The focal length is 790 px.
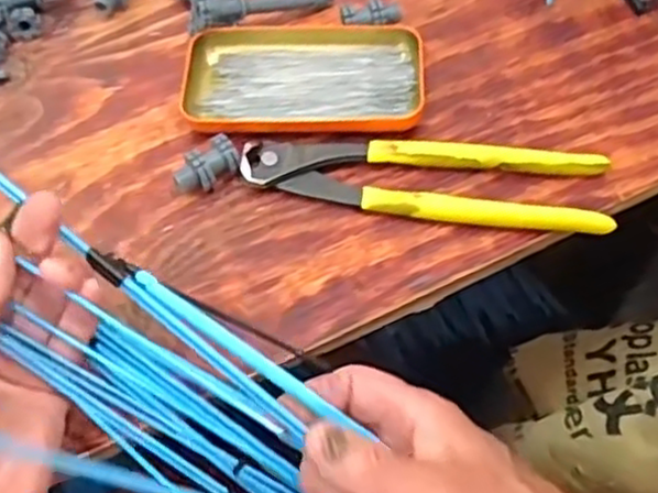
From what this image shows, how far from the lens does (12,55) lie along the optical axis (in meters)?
0.532

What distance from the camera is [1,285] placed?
1.068 feet

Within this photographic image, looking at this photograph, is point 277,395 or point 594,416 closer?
point 277,395

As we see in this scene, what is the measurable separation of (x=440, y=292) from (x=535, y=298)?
64.4 centimetres

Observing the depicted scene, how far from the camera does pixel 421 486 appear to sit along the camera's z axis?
1.062 ft

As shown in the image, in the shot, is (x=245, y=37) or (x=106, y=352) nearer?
(x=106, y=352)

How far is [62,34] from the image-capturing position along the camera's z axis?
54.0cm

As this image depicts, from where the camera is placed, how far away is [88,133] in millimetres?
494

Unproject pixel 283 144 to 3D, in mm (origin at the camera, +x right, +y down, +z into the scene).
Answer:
(-27, -59, 460)

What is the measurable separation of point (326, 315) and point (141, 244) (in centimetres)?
11.5

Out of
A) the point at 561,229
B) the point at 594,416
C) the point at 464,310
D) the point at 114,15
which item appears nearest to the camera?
the point at 561,229

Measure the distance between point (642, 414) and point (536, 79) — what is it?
0.340m

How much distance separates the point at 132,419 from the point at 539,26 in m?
0.358

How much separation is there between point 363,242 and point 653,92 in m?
0.211

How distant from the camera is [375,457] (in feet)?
1.063

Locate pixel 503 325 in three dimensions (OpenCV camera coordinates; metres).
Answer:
(0.225, 0.101, 1.030)

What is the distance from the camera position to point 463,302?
3.396 ft

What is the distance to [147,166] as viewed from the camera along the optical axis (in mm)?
477

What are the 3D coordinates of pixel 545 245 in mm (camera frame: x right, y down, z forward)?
(120, 0, 443)

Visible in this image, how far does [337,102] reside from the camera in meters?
0.486

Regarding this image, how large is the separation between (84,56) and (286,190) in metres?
0.185

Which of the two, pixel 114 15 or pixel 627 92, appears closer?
pixel 627 92

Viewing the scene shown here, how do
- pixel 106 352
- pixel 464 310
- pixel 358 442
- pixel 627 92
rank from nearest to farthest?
pixel 358 442 → pixel 106 352 → pixel 627 92 → pixel 464 310
